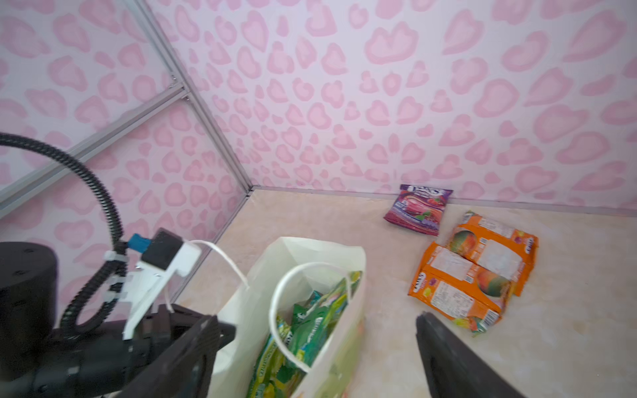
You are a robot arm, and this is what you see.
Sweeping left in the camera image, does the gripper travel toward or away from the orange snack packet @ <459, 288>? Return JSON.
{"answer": "away from"}

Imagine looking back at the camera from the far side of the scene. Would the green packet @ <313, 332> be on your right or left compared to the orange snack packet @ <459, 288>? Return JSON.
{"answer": "right"}

